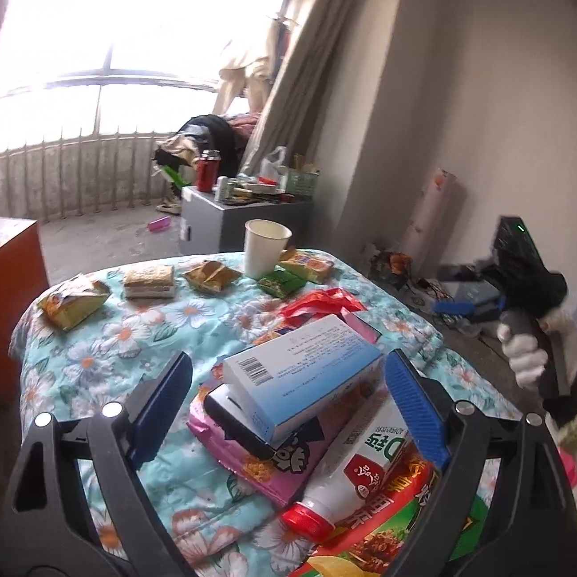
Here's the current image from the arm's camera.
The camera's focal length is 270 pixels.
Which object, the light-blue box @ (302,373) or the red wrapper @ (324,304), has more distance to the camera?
the red wrapper
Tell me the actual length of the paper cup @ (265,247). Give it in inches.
3.6 in
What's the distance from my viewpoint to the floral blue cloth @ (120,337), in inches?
10.3 in
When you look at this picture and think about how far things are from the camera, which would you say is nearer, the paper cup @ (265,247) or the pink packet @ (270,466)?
the pink packet
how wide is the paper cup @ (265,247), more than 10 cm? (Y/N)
N
